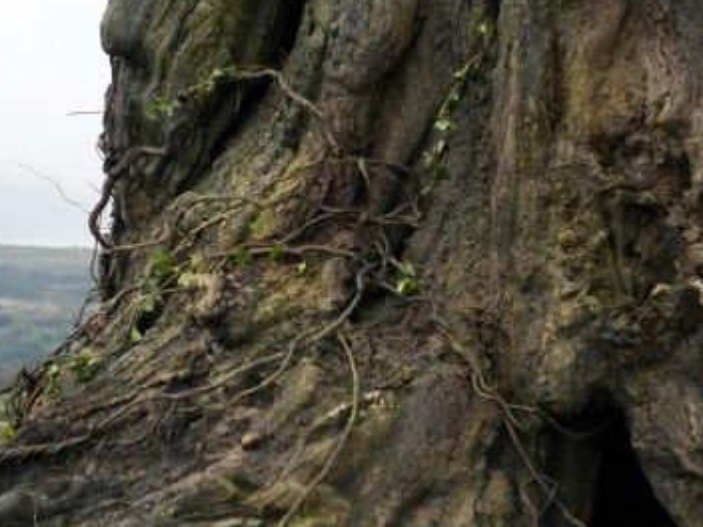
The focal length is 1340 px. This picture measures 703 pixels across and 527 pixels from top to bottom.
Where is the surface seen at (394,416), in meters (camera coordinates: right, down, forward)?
(0.26, 0.94, 8.26)

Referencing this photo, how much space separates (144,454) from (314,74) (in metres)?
3.13

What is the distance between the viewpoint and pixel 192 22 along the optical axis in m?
10.6

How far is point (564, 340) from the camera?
8.15 metres

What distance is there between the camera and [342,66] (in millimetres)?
9388

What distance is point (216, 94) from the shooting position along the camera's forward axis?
1067 cm

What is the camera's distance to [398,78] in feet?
31.0

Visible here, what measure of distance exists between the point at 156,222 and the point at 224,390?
2770mm

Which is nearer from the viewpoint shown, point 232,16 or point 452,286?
point 452,286

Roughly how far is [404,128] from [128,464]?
9.98ft

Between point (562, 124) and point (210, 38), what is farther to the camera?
point (210, 38)

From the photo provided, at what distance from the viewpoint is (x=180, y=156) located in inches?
430

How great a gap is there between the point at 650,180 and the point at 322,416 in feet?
7.82

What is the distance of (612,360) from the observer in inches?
318

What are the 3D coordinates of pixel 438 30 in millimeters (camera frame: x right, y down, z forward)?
(599, -1614, 9349)

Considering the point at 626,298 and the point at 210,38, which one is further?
the point at 210,38

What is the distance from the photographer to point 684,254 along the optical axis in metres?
7.89

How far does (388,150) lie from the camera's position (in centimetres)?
947

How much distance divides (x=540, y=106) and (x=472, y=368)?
5.45 ft

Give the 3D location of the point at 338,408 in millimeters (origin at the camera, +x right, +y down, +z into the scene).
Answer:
(-81, 886, 8208)

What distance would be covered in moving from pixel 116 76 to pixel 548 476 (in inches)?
215
